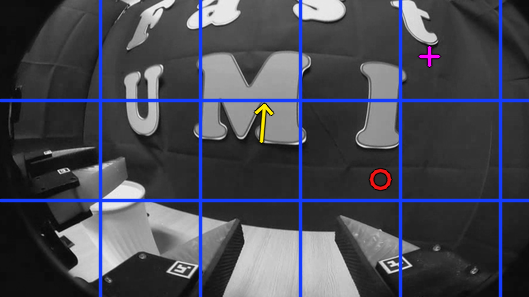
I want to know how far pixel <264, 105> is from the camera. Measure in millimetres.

415 mm

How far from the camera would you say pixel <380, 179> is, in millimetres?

409 mm

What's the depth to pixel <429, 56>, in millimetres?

308 mm

